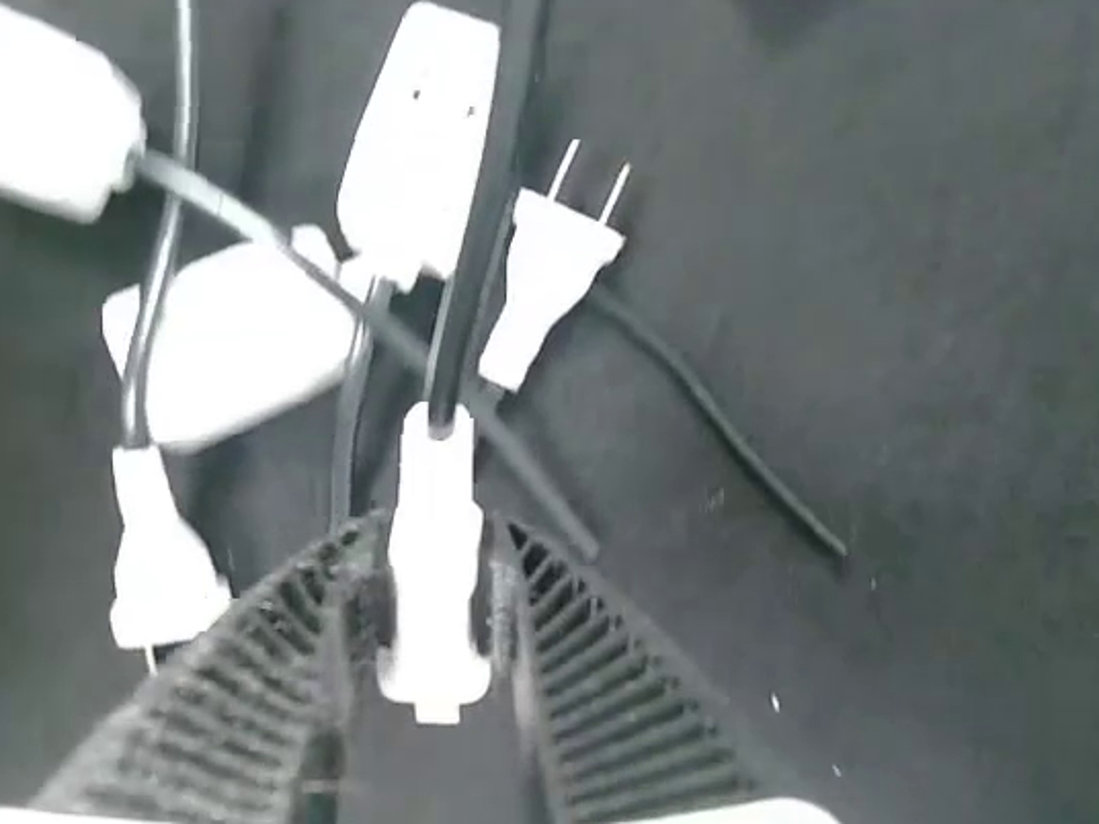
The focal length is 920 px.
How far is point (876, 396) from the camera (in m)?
0.211
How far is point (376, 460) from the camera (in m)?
0.202
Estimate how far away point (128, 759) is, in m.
0.085
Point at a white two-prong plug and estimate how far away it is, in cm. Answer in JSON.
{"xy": [548, 273], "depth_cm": 19.0}
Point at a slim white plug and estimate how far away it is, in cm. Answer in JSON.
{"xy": [435, 642], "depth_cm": 12.9}
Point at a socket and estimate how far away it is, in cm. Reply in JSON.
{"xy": [423, 111], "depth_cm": 18.6}
